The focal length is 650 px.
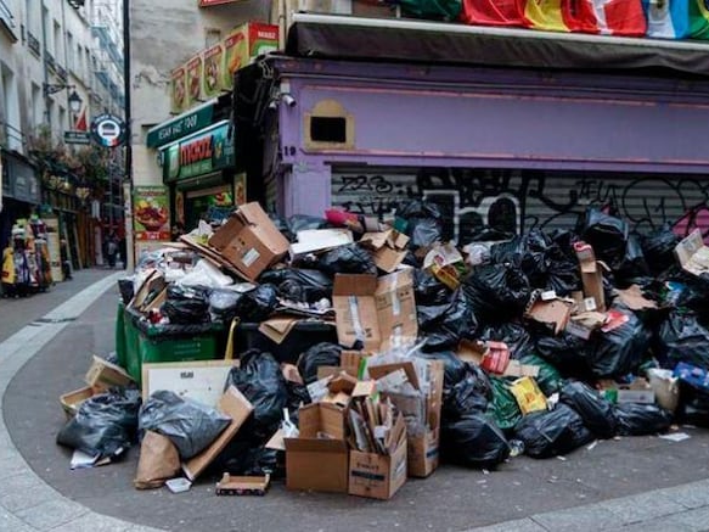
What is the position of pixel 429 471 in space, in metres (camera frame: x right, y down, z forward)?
(0.48, 1.32, 4.16)

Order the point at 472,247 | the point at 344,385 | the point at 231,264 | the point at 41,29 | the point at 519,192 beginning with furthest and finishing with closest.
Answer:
the point at 41,29 → the point at 519,192 → the point at 472,247 → the point at 231,264 → the point at 344,385

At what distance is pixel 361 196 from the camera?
7.10 m

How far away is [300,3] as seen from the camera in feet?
22.3

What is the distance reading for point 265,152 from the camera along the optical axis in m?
8.49

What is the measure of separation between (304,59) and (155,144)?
6.13 metres

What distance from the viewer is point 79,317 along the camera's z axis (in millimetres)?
11784

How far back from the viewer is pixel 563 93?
7.36 metres

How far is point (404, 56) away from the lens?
6.71m

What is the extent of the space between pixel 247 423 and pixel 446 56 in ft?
14.6

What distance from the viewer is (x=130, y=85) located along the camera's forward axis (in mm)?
13932

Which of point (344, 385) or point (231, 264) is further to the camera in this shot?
point (231, 264)

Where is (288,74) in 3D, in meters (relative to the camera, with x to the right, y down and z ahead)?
(-0.68, -1.96, 6.69)

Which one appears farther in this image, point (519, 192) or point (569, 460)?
point (519, 192)

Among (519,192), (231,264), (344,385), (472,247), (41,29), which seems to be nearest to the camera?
(344,385)

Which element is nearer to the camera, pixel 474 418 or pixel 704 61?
pixel 474 418

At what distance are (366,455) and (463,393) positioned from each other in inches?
42.4

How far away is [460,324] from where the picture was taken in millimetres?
5216

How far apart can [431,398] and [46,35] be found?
21.6m

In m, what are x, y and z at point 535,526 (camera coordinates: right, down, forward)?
(0.97, 1.40, 3.48)

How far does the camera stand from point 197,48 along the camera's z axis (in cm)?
1396

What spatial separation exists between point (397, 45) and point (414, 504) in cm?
469

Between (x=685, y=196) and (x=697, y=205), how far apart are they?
7.8 inches
